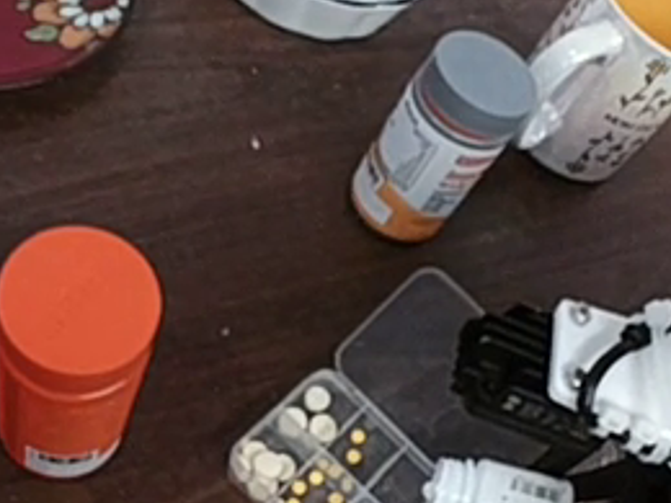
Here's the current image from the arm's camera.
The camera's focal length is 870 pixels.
Input: Estimate depth: the point at x=504, y=367. Measure in cm. Just the number.
Output: 26.0
Input: How much is the distance from the point at x=352, y=290 to the point at x=212, y=331, in cm? Just the number.
Output: 7.6
Input: Is the point at x=455, y=140 further away from the camera than the point at x=574, y=101? True or false?
Output: False
Input: How far from the camera would you say the point at x=470, y=47 is, in cm? Just the number.
Output: 38.4
